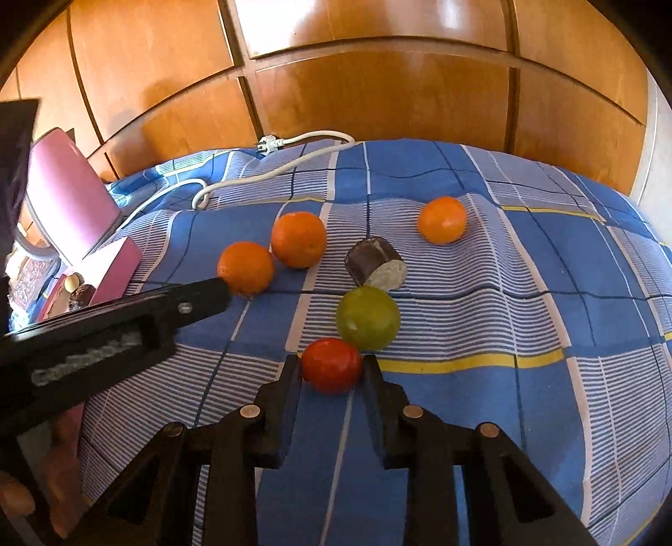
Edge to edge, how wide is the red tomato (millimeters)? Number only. 27
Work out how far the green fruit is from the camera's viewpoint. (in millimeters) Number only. 120
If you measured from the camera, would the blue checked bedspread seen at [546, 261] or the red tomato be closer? red tomato
